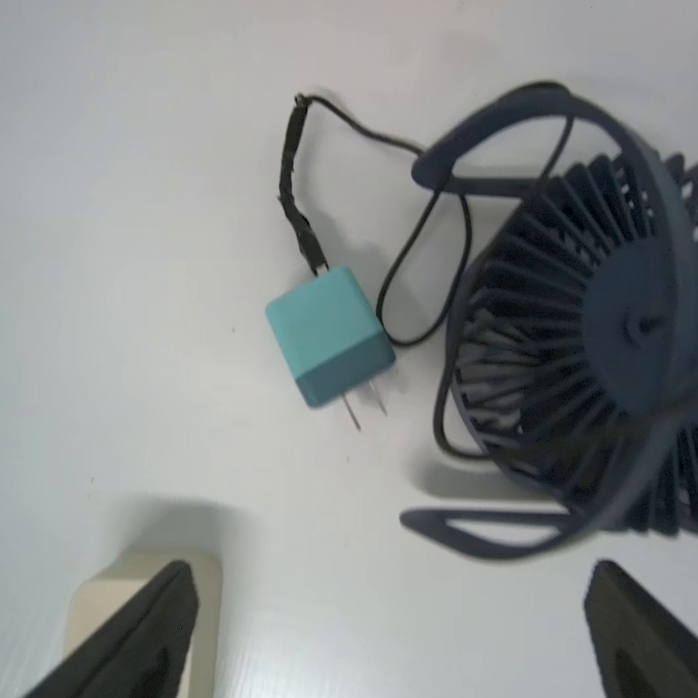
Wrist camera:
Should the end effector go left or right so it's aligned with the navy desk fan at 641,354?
Confirmed: right.

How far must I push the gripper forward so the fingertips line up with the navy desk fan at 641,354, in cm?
6.6 cm from the fingertips.

